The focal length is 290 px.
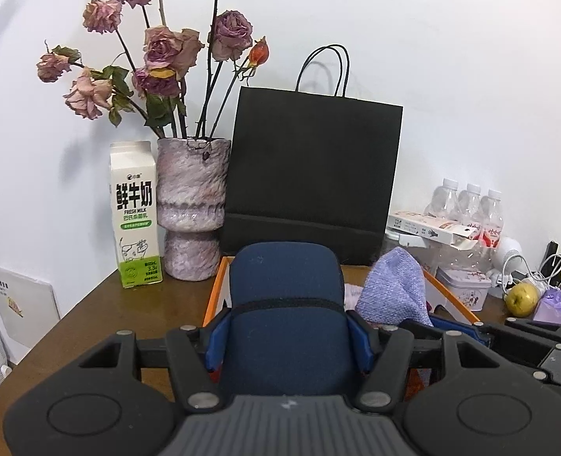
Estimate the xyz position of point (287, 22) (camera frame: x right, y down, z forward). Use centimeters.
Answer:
(0.9, -38.8, 45.5)

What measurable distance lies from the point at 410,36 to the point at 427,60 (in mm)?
60

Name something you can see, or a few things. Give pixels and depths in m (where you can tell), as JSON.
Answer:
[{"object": "orange cardboard box", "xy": [213, 295], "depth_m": 0.310}, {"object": "lilac packet", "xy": [556, 311]}, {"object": "dark blue zip case", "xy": [284, 295], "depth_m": 0.134}]

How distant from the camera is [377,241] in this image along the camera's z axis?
44.1cm

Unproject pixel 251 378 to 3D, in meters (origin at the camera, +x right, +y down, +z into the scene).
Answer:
(-0.012, 0.060, 0.106)

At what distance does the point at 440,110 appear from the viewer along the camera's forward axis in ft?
1.58

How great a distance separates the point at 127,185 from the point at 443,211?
22.08 inches

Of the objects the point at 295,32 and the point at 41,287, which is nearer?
the point at 295,32

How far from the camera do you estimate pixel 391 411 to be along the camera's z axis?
0.05 metres

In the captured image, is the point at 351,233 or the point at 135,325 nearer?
the point at 135,325

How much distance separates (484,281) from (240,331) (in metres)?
0.50

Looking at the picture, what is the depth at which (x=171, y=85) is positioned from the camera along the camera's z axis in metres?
0.33

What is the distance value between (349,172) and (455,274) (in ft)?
0.90

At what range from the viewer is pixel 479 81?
0.46 meters

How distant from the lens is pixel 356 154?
0.41 m

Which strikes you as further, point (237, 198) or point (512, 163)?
point (512, 163)

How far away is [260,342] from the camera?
0.380 ft

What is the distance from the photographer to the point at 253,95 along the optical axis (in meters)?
0.41
